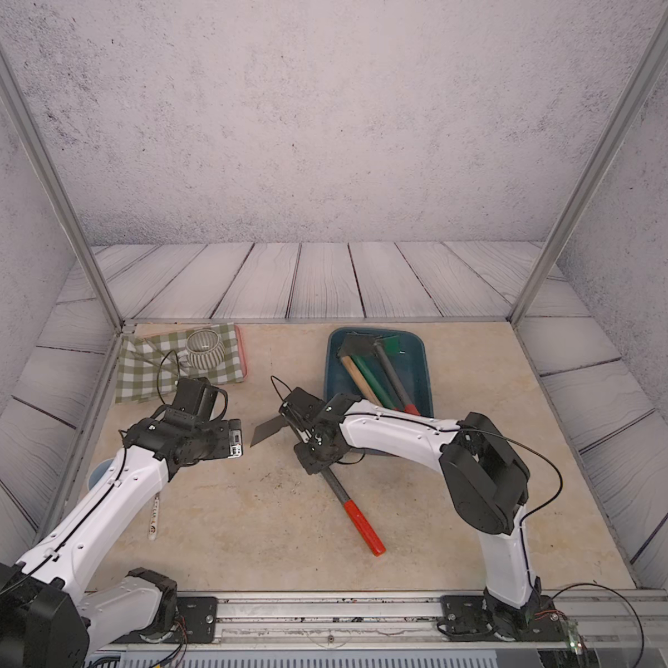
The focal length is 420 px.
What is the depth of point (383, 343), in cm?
111.1
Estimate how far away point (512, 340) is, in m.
1.19
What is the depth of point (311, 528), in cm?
85.8
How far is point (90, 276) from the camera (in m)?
1.11
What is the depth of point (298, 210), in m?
1.02
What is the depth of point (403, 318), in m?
1.26
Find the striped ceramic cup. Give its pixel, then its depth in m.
(205, 350), 1.062 m
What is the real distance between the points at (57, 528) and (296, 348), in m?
0.79
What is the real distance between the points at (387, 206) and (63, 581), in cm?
93.8
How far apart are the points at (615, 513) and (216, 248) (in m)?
1.09
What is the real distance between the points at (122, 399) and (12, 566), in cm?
65.1
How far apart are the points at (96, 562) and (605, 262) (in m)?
1.09
